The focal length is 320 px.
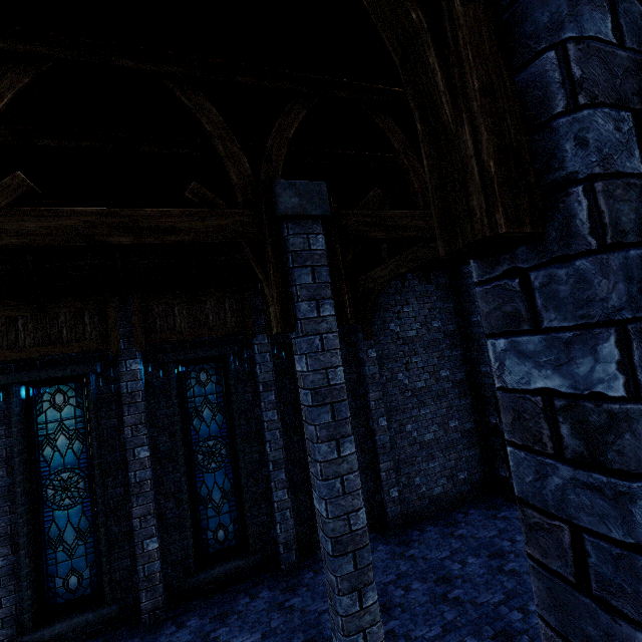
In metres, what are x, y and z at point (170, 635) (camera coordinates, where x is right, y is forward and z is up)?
(-3.02, 6.43, -6.30)

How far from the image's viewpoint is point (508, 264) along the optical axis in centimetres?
111

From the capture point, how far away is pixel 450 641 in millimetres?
5469

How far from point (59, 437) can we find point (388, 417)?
799 cm

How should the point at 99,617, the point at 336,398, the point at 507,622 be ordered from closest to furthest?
1. the point at 336,398
2. the point at 507,622
3. the point at 99,617

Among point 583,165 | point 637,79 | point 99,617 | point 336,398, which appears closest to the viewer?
point 583,165

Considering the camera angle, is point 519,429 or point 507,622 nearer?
point 519,429

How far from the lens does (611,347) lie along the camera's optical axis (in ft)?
2.87

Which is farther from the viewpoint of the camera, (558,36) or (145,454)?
(145,454)

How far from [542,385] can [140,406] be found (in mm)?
7954

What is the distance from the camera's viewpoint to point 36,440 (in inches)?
273

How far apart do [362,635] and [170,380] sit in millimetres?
6110

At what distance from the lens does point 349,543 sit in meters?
3.57

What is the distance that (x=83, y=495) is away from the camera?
7.07 meters

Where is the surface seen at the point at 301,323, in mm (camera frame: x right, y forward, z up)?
(-229, 3750, -29)

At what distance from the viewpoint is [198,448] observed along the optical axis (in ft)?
26.0

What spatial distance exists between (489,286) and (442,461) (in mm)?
9931

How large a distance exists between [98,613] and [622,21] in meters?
10.4

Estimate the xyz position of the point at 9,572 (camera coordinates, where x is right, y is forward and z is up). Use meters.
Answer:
(-6.16, 6.35, -4.97)

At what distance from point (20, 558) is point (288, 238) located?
832 cm

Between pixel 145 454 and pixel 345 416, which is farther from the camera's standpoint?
pixel 145 454

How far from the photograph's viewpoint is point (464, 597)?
6320mm

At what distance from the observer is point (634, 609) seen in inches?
34.4
